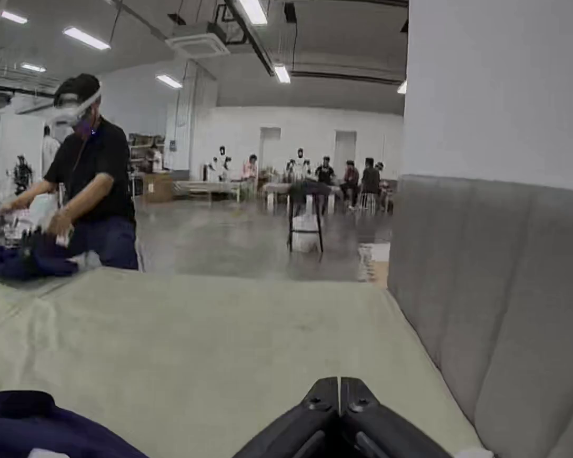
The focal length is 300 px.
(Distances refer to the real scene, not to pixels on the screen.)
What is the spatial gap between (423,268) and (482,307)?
216 millimetres

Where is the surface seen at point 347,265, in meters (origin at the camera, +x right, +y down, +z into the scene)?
(0.570, 0.341, 2.755)

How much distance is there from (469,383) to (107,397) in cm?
57.1

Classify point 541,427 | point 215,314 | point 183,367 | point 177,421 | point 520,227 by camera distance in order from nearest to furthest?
point 541,427
point 520,227
point 177,421
point 183,367
point 215,314

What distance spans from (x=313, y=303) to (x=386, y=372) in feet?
1.11

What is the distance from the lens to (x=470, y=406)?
314 mm

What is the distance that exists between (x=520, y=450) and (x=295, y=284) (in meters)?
0.78

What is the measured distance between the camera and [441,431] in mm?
336

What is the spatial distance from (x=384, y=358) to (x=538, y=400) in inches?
14.39

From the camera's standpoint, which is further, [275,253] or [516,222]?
[275,253]

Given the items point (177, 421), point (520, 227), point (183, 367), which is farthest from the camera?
point (183, 367)

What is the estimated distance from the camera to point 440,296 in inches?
18.01

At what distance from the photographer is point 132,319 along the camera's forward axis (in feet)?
2.19

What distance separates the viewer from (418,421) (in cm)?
36.5

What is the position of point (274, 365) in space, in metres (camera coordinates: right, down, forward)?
(-0.030, 0.255, 0.527)

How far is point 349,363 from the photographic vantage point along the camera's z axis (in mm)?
533

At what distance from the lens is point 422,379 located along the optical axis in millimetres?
464

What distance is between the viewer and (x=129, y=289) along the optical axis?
839 millimetres

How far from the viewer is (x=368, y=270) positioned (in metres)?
2.58

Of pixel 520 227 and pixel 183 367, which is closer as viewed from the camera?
pixel 520 227

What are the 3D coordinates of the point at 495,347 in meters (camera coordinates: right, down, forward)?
(0.252, 0.146, 0.285)

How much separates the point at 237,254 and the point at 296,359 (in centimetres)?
257.1

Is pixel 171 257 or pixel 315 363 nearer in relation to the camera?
pixel 315 363
